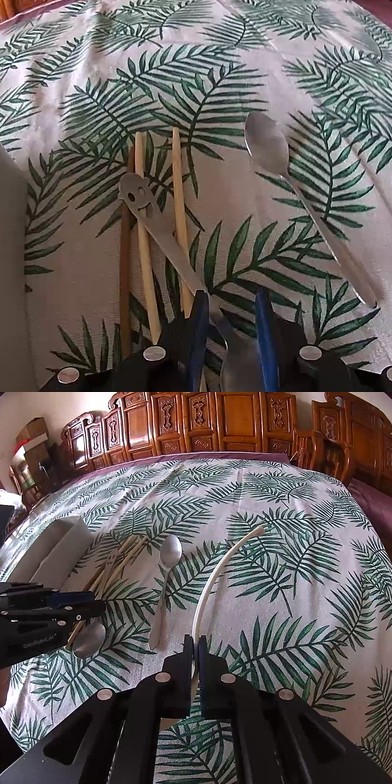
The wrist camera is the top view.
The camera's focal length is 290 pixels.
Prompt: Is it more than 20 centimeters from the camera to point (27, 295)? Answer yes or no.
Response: No

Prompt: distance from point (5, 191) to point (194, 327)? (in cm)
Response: Approximately 13.4 centimeters

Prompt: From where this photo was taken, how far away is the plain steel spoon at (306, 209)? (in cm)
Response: Approximately 16.4 centimeters

